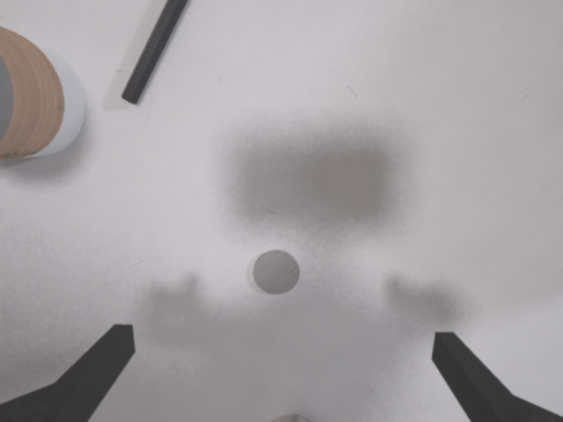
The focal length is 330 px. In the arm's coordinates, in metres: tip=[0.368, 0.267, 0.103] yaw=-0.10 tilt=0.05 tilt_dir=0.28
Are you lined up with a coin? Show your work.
Coin: at (276, 272)
Where the gripper would land: (278, 258)
Error right in the image ≈ -0.001 m
Error up in the image ≈ -0.007 m
Image right, in the arm's axes = (cos(yaw), sin(yaw)) = (cos(-0.10), sin(-0.10)) = (0.995, -0.100)
Image up, in the arm's axes = (-sin(yaw), cos(yaw)) = (0.100, 0.995)
Move = error right · image right + error up · image up = -0.001 · (0.995, -0.100) + (-0.007) · (0.100, 0.995) = (-0.002, -0.007) m
New position = tip + move = (0.368, 0.267) + (-0.002, -0.007) = (0.366, 0.260) m
Length of the move = √((-0.002)² + (-0.007)²) = 0.007 m
Lined up (within 0.02 m)? 0.007 < 0.02, so yes
